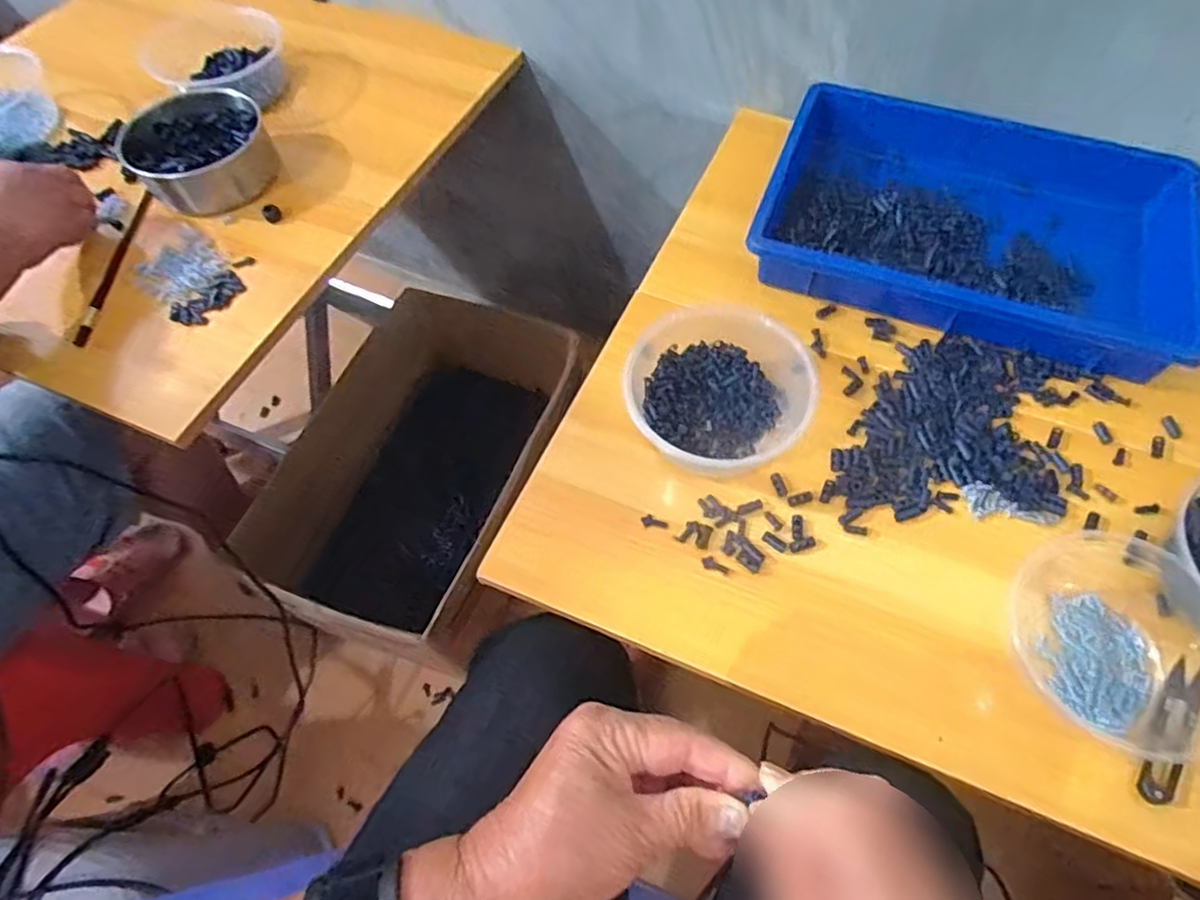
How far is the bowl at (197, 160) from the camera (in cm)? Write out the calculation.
Edges: (115, 152), (278, 153)
Actual size ≈ 16.6 cm
Size in the image = sqrt((278 - 115)^2 + (153 - 152)^2) = 163 px
Focal length ≈ 680 px
Distance = focal length * actual size / size in the image = 680 * 16.6 / 163 = 69.3 cm
